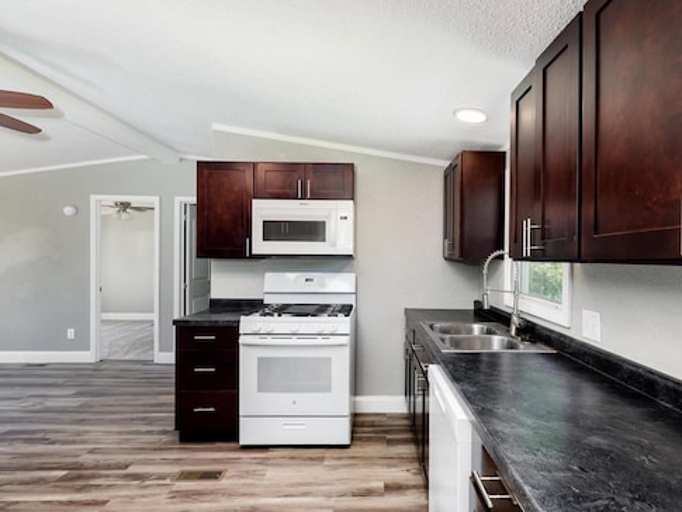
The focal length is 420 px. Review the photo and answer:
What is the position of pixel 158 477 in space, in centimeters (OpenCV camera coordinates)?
(-108, 132, 261)

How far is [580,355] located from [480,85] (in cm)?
128

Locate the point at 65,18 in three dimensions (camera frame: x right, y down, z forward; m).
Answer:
(-1.28, -1.12, 2.07)

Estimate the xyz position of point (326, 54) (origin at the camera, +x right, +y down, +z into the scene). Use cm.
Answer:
(-6, -93, 192)

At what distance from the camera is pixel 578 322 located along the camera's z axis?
1.79 metres

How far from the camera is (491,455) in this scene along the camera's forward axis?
98cm

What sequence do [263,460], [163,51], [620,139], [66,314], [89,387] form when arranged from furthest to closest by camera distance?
[66,314] → [89,387] → [263,460] → [163,51] → [620,139]

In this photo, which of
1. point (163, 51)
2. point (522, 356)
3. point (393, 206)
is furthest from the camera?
point (393, 206)

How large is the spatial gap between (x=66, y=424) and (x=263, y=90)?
3.01m

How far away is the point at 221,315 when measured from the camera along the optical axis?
127 inches

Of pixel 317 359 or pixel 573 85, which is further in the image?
pixel 317 359

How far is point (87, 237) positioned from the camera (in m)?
5.41

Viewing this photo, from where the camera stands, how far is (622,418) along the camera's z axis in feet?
3.52

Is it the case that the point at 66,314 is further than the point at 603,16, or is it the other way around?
the point at 66,314

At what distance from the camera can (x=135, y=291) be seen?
30.0 feet

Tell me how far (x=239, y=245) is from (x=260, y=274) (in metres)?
0.40

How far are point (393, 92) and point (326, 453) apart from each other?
7.64ft

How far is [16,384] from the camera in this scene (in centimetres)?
456

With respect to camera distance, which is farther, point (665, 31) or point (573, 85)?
point (573, 85)

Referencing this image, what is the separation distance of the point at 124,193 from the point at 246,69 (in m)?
3.68

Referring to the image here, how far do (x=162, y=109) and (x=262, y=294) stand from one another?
1.65 meters

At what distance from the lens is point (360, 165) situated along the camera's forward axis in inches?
140

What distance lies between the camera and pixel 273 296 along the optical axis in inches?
140
